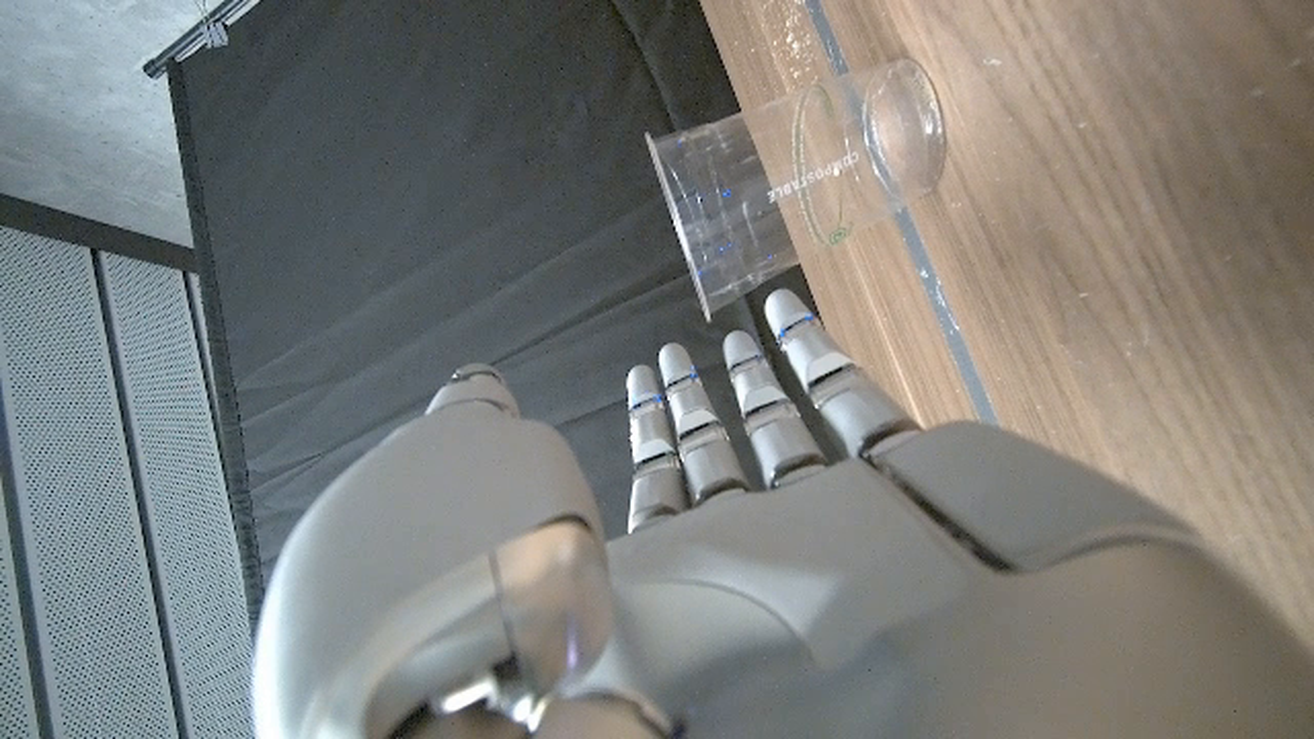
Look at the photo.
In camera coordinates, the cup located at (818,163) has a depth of 20 cm.
